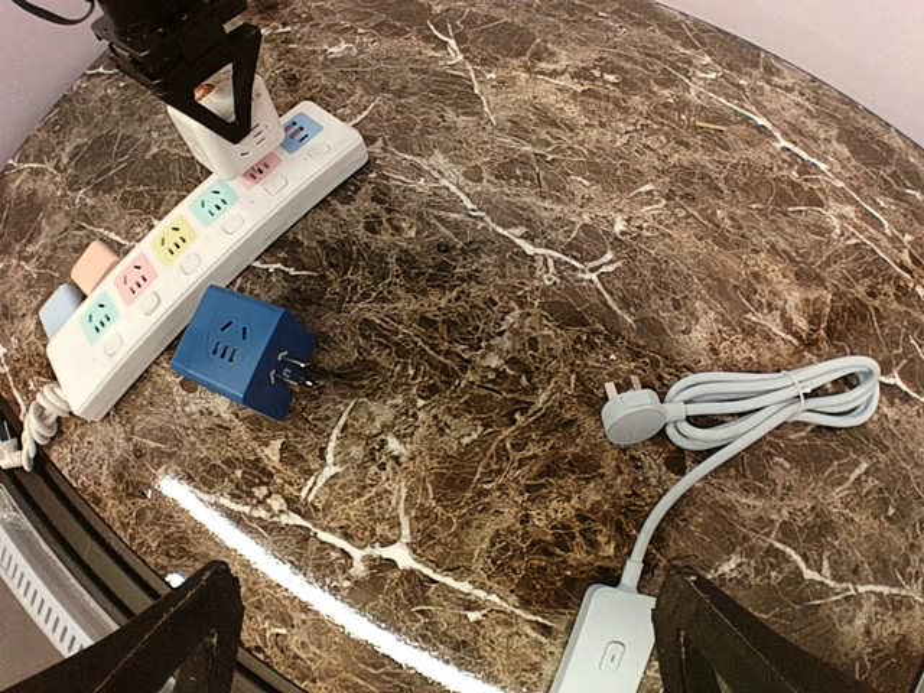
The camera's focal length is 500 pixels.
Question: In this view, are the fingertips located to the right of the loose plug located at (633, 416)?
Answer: Nope

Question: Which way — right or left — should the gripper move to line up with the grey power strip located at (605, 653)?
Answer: right

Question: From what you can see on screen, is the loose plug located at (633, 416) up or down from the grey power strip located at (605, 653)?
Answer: up

